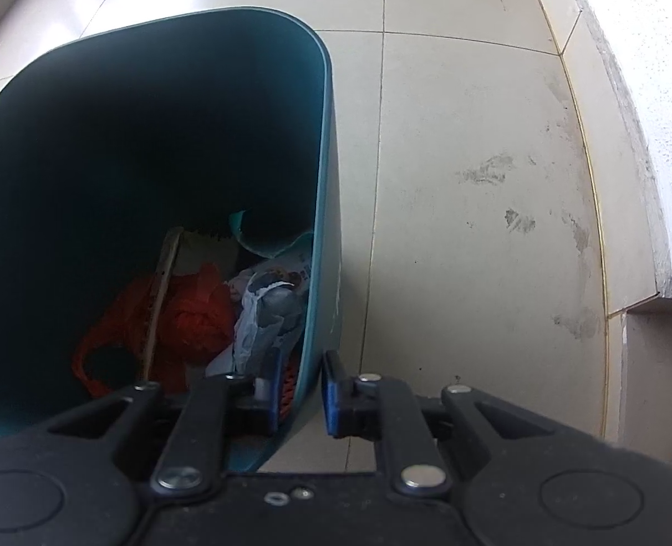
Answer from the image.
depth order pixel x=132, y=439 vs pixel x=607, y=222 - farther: pixel x=607, y=222
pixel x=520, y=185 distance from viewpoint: 44.2 centimetres
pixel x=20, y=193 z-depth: 19.5 centimetres
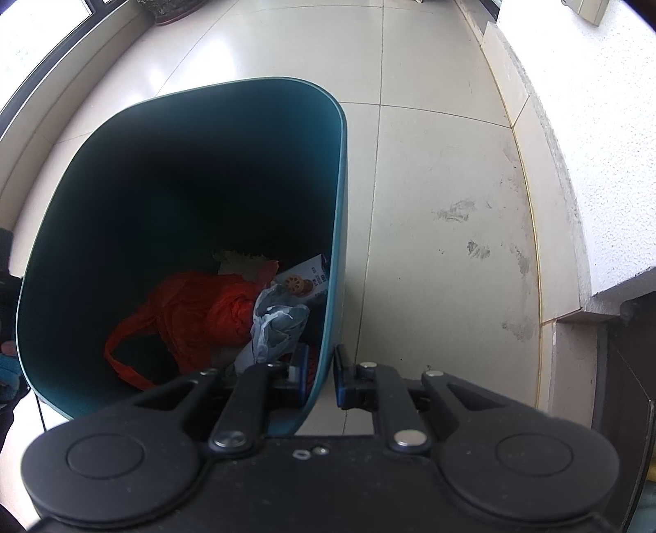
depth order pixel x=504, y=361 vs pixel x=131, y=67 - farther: pixel x=131, y=67
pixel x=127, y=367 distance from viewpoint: 21.3 centimetres
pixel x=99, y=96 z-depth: 70.2 centimetres
